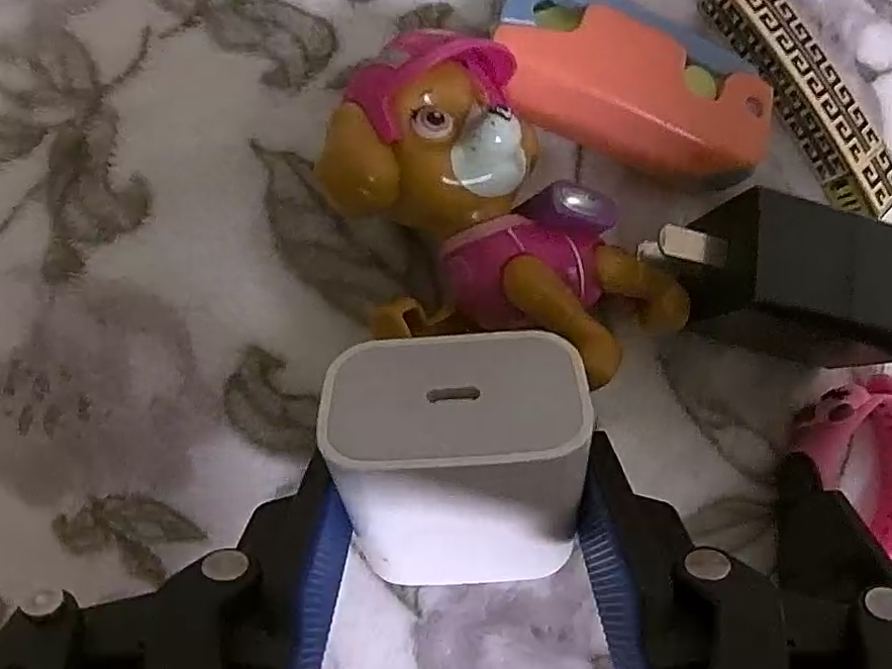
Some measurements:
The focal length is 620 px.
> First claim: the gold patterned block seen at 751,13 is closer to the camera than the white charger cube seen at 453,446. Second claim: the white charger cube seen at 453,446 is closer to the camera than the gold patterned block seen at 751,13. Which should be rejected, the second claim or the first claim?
the first claim
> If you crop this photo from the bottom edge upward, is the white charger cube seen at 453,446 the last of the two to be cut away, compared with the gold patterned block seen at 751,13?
no
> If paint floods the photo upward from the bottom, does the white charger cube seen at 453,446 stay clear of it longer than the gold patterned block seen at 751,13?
no
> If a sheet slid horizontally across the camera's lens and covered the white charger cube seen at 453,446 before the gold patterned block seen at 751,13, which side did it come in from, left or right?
left
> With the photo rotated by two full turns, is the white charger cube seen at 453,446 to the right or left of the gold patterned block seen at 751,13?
left
